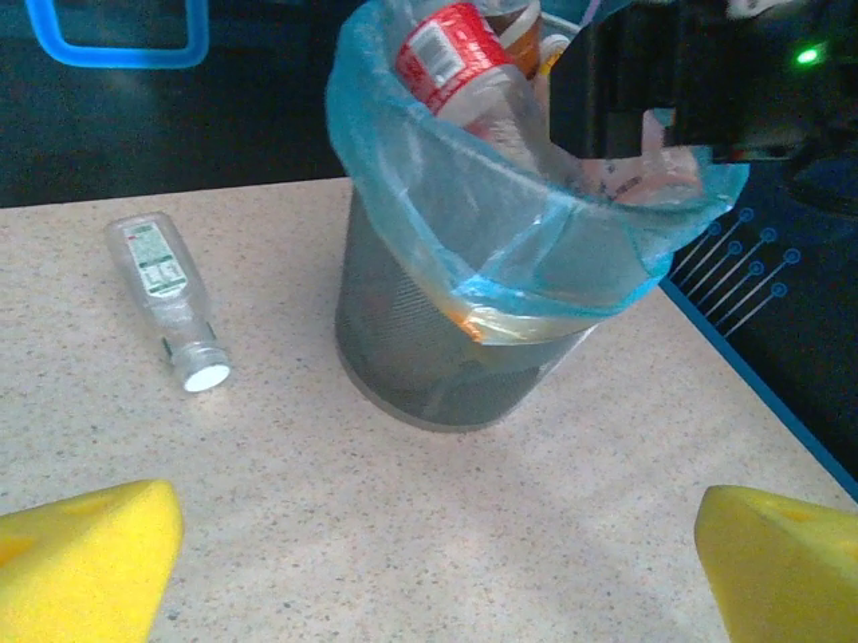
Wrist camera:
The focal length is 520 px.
Is the red label positioned on the right or on the left of the white-capped bottle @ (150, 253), as seen in the image?
1) left 2) right
-> 2)
Will the fingertips go beyond the red label if the gripper is pushed forward 50 centimeters?
1) Yes 2) No
-> 1)
On screen, is the red label positioned down or up compared with the white-capped bottle?
1) up 2) down
-> 1)
